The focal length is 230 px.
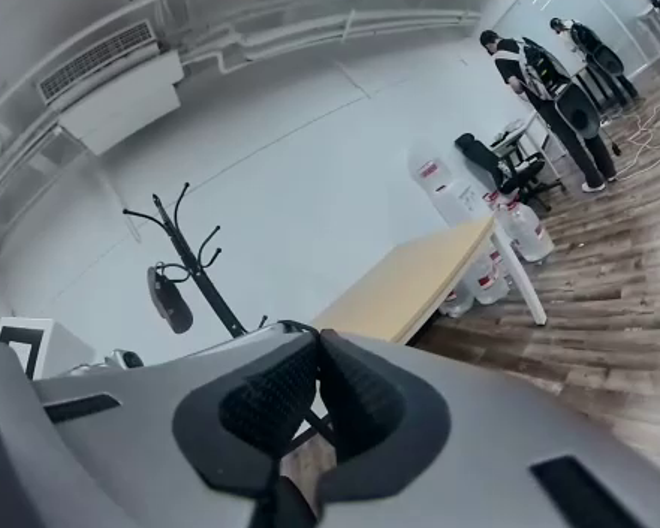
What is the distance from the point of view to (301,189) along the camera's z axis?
191.9 cm

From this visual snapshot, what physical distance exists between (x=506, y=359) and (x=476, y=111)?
332.2 cm

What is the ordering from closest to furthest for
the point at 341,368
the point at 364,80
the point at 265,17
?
the point at 341,368
the point at 265,17
the point at 364,80

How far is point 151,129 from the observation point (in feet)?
5.304

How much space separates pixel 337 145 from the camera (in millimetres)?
2030

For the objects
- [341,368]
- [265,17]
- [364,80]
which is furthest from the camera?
[364,80]

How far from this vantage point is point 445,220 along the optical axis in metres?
2.231

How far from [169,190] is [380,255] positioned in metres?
1.988

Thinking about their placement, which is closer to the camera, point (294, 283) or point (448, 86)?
point (294, 283)

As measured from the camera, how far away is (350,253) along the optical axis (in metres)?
1.979

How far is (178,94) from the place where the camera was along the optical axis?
1.686m

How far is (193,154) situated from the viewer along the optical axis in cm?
171.7

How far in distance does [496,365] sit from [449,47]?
4896 mm

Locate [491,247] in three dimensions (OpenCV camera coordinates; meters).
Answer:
(1.355, -0.092, 1.698)

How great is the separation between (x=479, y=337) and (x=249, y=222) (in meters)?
2.010

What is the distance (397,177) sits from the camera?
2.144m

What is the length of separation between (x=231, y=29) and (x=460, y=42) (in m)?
4.480

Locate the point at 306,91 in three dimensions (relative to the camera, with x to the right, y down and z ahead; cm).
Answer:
(-24.8, -186.0, 201.1)

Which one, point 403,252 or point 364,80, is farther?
point 364,80

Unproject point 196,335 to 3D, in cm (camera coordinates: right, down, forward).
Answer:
(-103.8, 60.3, 164.2)

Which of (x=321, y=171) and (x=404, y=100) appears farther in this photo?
(x=404, y=100)

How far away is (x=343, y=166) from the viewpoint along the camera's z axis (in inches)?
79.68

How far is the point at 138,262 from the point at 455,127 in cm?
382.6
